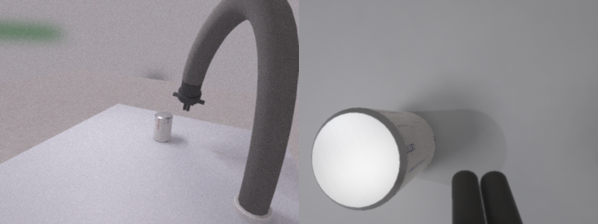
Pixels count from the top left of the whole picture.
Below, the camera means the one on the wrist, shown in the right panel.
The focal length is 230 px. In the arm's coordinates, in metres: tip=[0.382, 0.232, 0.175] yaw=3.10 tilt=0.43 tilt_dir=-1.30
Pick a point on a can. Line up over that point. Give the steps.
Can: at (370, 155)
Going straight down, the gripper lands at: (479, 145)
Offset right in the picture ≈ -0.074 m
Offset up in the picture ≈ 0.004 m
Picture right, in the arm's axes = (cos(yaw), sin(yaw)) = (cos(3.10), sin(3.10)) = (-0.999, 0.042)
Picture up, in the arm's axes = (-sin(yaw), cos(yaw)) = (-0.042, -0.999)
Move = offset right × picture right + offset up × picture up = -0.074 × (-0.999, 0.042) + 0.004 × (-0.042, -0.999) = (0.074, -0.007) m
Target = tip + move = (0.382, 0.232) + (0.074, -0.007) = (0.456, 0.225) m
Length of the move = √(0.074² + (-0.007)²) = 0.074 m
Lined up before the move (within 0.02 m)? 0.074 ≥ 0.02, so no
